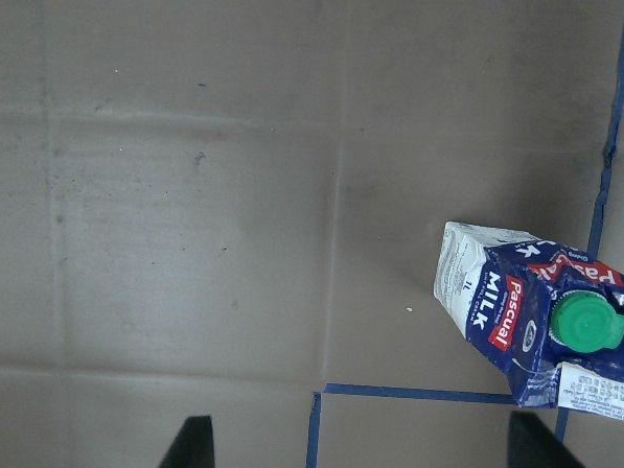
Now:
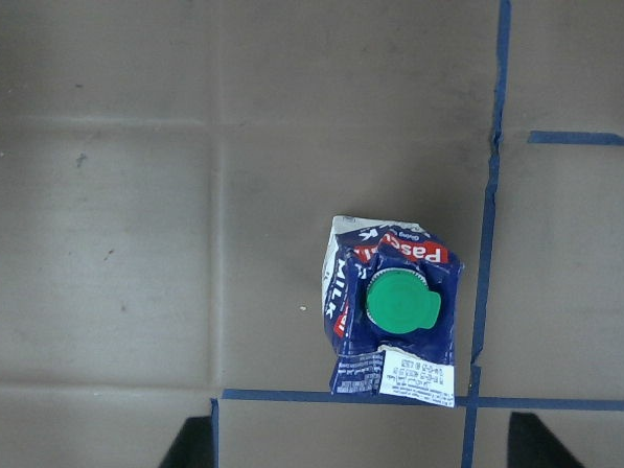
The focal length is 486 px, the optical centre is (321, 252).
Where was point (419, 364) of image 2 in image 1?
[598, 380]
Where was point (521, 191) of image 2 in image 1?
out of view
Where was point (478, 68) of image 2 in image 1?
[598, 82]
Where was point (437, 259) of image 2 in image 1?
[611, 281]
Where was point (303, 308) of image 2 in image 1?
[409, 309]
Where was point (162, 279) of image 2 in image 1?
[273, 277]
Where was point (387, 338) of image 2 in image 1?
[565, 355]
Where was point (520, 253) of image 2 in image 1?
[622, 263]
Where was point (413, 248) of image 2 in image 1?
[585, 268]
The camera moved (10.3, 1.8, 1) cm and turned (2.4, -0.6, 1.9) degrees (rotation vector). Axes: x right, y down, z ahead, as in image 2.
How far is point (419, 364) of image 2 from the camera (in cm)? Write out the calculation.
In image 1: (598, 380)
Lens distortion: small
Corrected for the turn = (598, 380) rotated by (-2.4, 0.6, -1.9) degrees = (613, 393)
Shift in x = 613 - 419 = 194 px
Pixels from centre = 613 - 321 = 292 px
Depth = (focal length * move right - pixels from centre * move ahead) / shift = (486 * 10.3 - 292 * 1) / 194 = (5005.8 - 292) / 194 = 4713.8 / 194 = 24.3 cm
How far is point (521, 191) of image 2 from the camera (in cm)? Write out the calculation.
In image 1: out of view, so can't triangulate
Depth ≈ 41.1 cm
